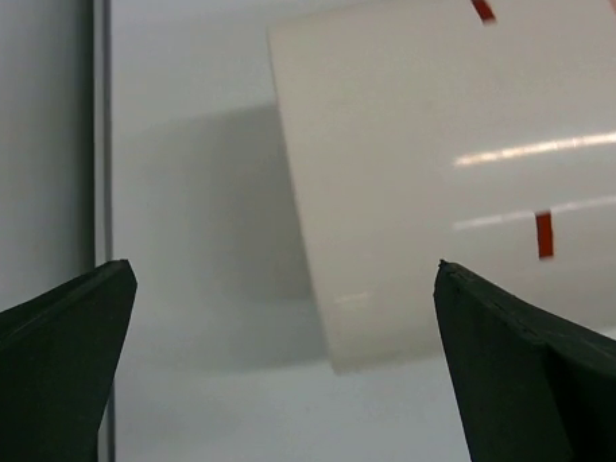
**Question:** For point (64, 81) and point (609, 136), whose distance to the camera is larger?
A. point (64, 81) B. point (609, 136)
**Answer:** A.

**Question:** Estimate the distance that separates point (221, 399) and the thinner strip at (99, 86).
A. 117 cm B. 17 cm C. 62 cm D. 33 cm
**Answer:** D.

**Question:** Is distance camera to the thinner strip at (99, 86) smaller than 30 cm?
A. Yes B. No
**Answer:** B.

